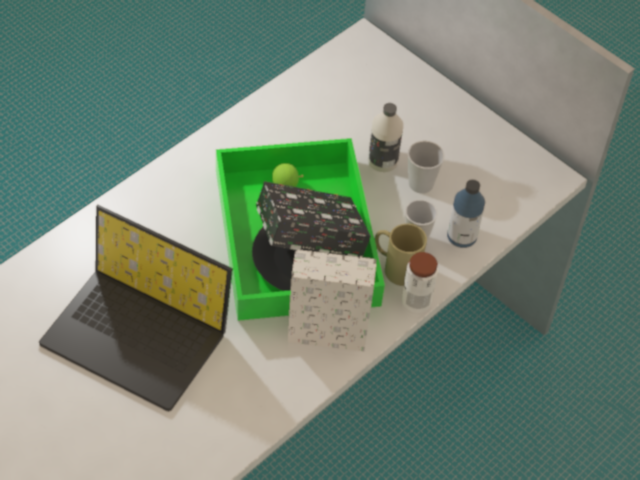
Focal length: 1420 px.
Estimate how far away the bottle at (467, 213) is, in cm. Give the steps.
Physical span ≈ 6.0 cm
Edges: (452, 210), (481, 216)
Span in the image = √((481 - 452)² + (216 - 210)²) = 30 px
Depth = focal length × physical span / span in the image = 1420 × 6.0 / 30 = 284.0 cm
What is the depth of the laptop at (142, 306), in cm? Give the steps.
Physical span ≈ 30.6 cm
Edges: (107, 380), (174, 240)
Span in the image = √((174 - 107)² + (380 - 240)²) = 155 px
Depth = focal length × physical span / span in the image = 1420 × 30.6 / 155 = 280.3 cm
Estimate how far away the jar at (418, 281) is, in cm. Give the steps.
Physical span ≈ 6.0 cm
Edges: (405, 279), (434, 284)
Span in the image = √((434 - 405)² + (284 - 279)²) = 29 px
Depth = focal length × physical span / span in the image = 1420 × 6.0 / 29 = 293.8 cm
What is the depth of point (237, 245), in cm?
300.7
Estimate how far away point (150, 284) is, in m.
2.87
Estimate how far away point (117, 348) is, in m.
2.83
